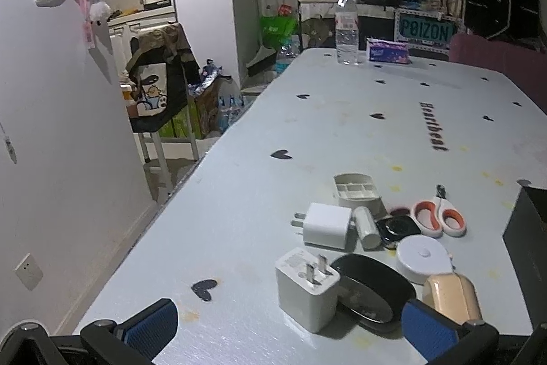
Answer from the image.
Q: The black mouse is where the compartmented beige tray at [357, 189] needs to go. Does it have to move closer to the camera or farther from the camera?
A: Closer.
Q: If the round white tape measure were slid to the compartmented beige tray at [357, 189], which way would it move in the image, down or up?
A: Up.
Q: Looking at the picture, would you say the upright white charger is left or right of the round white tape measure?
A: Left.
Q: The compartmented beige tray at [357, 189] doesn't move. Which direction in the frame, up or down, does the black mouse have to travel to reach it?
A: Up.
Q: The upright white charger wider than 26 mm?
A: Yes.
